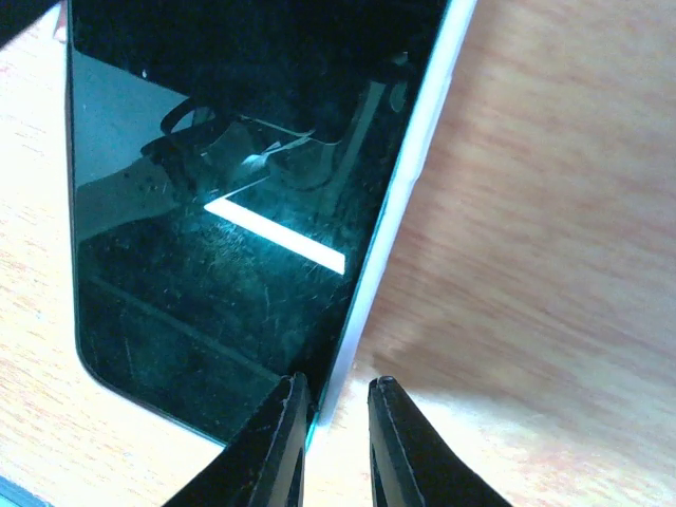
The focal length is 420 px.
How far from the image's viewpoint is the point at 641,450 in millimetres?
89

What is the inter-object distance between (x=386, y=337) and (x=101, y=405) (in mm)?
105

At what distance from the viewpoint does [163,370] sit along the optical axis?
10.8cm

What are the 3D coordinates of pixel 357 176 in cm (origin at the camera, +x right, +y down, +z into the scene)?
(0.4, -1.4, 7.8)

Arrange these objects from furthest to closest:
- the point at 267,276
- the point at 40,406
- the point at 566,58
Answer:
the point at 40,406 → the point at 267,276 → the point at 566,58

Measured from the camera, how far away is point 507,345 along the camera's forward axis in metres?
0.089

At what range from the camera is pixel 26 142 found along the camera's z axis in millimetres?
106

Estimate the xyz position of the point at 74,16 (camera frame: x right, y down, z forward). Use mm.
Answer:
(-51, -46, 81)

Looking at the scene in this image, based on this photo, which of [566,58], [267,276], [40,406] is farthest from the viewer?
[40,406]

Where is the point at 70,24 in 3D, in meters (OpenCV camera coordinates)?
(-0.053, -0.045, 0.082)

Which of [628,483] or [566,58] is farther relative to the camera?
[628,483]

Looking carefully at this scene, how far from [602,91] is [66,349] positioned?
0.518 feet

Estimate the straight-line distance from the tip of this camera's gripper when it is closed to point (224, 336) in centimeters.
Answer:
3.0

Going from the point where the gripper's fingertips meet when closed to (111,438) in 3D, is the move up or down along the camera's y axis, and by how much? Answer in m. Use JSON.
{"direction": "down", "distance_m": 0.032}

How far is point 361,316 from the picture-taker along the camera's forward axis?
0.089 metres

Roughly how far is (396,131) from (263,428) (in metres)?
0.056

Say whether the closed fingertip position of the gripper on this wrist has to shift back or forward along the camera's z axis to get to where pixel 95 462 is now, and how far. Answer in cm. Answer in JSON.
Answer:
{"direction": "forward", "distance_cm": 5.8}

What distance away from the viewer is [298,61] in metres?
0.074

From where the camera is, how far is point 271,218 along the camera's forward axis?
0.281 ft

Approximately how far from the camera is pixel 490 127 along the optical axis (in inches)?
2.92

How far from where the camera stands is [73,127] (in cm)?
9.0

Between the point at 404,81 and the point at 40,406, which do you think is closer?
the point at 404,81

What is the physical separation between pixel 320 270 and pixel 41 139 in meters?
0.081

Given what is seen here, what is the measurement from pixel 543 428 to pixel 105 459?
14.9 centimetres

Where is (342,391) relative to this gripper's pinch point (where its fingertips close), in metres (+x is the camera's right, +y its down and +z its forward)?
(0.001, 0.002, 0.011)

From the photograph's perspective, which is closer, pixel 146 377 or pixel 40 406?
pixel 146 377

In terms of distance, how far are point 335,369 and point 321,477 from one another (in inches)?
1.86
